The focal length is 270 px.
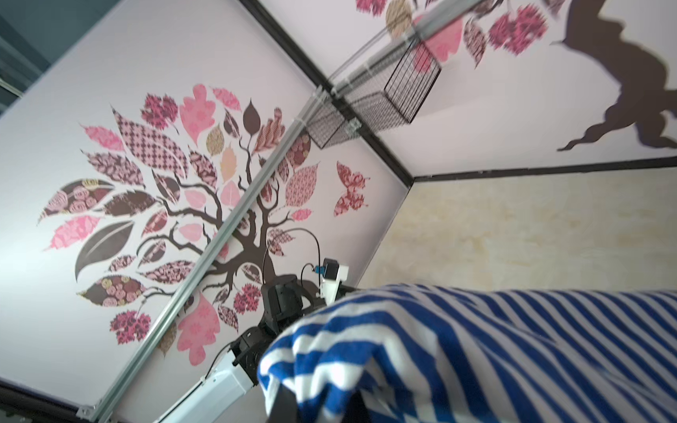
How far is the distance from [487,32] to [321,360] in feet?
2.053

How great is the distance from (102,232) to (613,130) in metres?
1.081

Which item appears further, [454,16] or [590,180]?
[590,180]

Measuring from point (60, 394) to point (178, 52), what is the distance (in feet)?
2.624

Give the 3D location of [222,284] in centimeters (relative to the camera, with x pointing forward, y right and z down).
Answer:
(72.3, -32.8, 19.1)

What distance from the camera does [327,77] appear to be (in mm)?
812

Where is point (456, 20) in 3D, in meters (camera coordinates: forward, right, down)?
(0.507, 0.218, -0.333)

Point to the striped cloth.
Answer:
(524, 351)

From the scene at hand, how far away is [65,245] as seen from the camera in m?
0.543

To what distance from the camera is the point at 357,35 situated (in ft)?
2.096

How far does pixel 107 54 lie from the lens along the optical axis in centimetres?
56.0

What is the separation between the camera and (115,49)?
567 millimetres

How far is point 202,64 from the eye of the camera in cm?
66.0

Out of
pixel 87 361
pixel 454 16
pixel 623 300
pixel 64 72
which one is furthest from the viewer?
pixel 87 361

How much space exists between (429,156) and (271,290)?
646 millimetres

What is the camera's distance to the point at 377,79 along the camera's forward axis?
684 millimetres

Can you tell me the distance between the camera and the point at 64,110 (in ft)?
1.736
